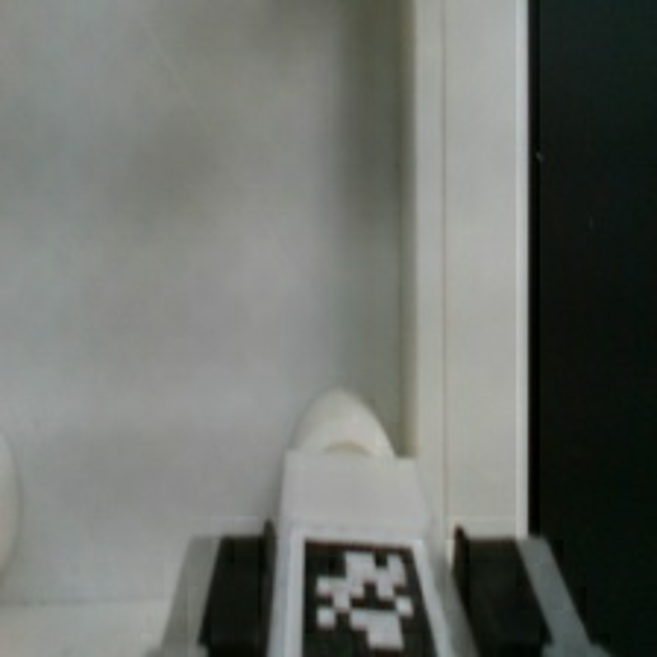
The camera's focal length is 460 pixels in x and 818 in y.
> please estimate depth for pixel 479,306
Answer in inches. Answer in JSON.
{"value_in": 4.6}
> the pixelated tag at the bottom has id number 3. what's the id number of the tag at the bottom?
the tag's id number is 3.
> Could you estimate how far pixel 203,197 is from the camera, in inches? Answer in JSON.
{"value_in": 5.5}
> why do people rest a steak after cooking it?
so it keeps its juices
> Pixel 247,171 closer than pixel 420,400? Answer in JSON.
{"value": false}
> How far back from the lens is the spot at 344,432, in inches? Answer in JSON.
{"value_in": 5.0}
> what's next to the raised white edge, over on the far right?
a plain black area is to the right of the white edge.
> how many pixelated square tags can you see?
there's just one pixelated tag.
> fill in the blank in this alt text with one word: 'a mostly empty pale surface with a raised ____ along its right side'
edge
